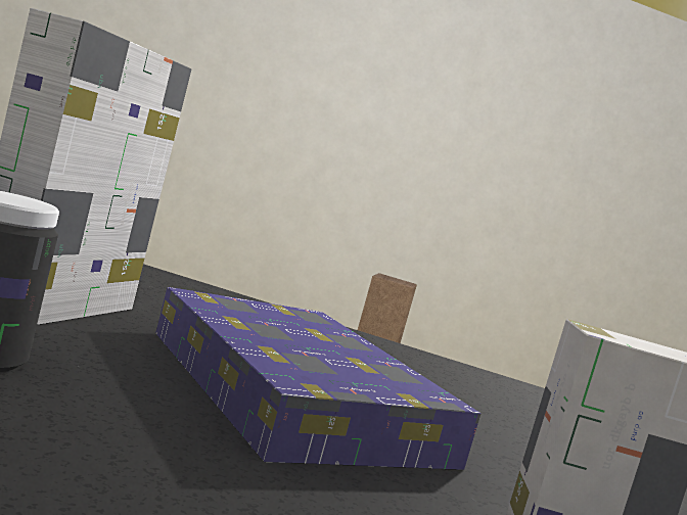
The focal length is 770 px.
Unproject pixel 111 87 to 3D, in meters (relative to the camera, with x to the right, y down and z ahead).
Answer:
(-0.221, -0.163, 0.739)

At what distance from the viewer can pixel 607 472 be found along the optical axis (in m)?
0.483

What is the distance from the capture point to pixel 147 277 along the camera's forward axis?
1101mm

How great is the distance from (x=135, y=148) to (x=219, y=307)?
0.189 m

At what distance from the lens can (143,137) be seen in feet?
2.672

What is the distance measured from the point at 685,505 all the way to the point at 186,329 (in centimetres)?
50.6

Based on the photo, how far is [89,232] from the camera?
773mm

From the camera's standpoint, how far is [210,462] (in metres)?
0.533

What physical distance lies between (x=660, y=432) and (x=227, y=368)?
0.340 metres

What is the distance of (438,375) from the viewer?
3.215 feet

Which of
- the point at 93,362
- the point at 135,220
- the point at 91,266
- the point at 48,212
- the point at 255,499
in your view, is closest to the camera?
the point at 255,499

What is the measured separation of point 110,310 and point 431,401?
1.302 ft

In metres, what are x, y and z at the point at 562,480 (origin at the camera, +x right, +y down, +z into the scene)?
(0.140, 0.143, 0.485)

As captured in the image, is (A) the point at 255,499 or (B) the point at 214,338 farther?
(B) the point at 214,338

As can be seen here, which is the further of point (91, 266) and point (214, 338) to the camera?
point (91, 266)

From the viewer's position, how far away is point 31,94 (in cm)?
69.4

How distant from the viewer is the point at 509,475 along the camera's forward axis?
2.199 ft
